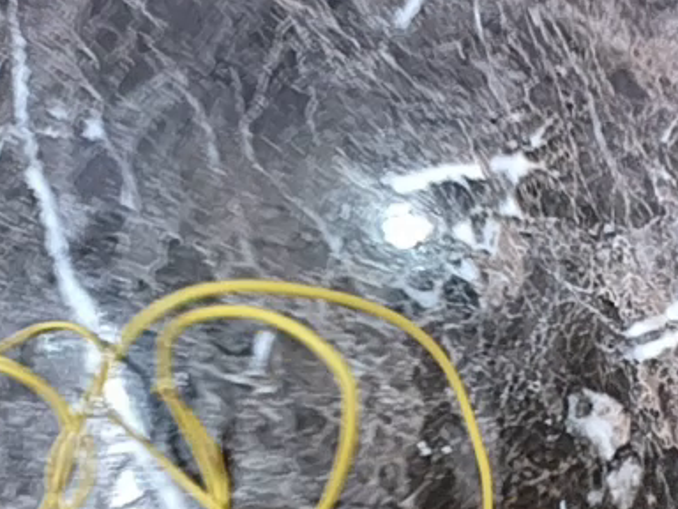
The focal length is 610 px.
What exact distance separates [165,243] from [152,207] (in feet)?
0.041

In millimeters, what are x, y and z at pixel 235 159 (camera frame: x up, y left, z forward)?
(27, 29, 167)

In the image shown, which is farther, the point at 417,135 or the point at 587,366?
the point at 417,135

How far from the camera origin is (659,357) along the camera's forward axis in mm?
128

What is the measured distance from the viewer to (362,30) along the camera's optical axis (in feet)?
0.577

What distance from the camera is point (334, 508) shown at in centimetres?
12.8

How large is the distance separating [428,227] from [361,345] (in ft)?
0.111

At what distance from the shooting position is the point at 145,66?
7.36 inches

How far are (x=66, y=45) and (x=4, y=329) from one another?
10.9 centimetres

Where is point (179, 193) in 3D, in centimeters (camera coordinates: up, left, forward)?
(1.7, 4.5, 16.6)

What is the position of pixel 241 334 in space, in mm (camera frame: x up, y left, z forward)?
(-20, 24, 147)

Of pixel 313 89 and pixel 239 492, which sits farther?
pixel 313 89

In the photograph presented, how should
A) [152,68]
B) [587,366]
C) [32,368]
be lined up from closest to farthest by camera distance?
[587,366]
[32,368]
[152,68]

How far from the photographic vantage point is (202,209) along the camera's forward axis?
6.39 inches

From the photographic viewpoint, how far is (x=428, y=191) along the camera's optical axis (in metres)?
0.153

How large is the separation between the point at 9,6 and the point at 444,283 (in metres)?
0.214

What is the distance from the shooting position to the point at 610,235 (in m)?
0.141

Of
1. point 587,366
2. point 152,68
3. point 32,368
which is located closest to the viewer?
point 587,366

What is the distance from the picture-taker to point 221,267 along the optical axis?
0.155 metres

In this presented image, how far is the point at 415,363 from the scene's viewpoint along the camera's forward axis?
138 millimetres

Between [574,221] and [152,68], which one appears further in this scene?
[152,68]

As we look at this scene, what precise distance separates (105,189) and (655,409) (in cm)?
16.0
